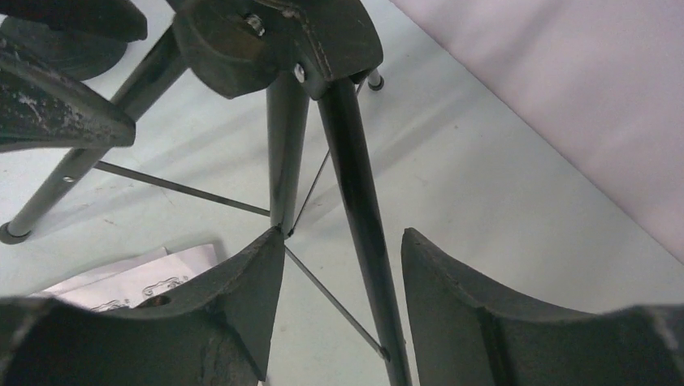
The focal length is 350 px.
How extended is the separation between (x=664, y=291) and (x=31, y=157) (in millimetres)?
649

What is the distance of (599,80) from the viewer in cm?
35.4

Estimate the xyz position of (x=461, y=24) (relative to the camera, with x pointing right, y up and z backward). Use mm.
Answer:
(150, 212, -437)

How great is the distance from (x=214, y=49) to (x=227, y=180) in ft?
0.88

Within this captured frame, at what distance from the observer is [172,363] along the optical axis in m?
0.06

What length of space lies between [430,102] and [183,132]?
0.932ft

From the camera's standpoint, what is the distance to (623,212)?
40.7cm

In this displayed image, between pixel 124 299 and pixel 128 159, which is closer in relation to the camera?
pixel 124 299

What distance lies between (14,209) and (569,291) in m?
0.52

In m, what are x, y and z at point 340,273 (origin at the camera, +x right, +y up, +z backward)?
(-0.001, -0.075, -0.324)

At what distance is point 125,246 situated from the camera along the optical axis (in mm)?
302

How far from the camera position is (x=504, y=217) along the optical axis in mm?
377

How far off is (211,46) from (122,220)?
282 mm

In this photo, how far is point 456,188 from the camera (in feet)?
1.26

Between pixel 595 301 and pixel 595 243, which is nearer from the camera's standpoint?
pixel 595 301

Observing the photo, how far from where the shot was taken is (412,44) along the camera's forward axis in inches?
18.35

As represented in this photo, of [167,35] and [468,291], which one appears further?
[167,35]

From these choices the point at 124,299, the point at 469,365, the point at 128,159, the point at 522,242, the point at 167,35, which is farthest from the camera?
the point at 522,242

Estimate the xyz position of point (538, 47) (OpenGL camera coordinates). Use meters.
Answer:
(0.217, 0.161, -0.381)

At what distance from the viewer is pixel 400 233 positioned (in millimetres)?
350

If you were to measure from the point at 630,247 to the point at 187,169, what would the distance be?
0.48m

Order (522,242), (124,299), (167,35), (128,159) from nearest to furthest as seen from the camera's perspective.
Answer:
(167,35) < (124,299) < (128,159) < (522,242)

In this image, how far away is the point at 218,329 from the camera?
7.2 centimetres
